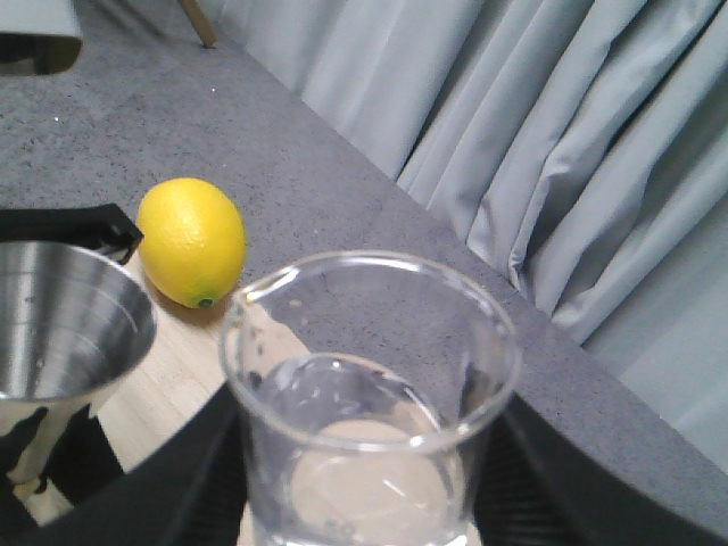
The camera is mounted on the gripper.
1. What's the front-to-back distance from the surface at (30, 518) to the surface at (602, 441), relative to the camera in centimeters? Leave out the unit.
34.8
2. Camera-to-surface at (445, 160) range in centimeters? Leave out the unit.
64.3
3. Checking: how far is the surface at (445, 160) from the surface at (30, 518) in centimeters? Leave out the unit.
56.5
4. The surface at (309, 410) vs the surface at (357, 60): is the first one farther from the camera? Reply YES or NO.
NO
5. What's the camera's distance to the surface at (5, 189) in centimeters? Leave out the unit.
38.7
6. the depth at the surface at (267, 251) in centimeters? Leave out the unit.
46.7
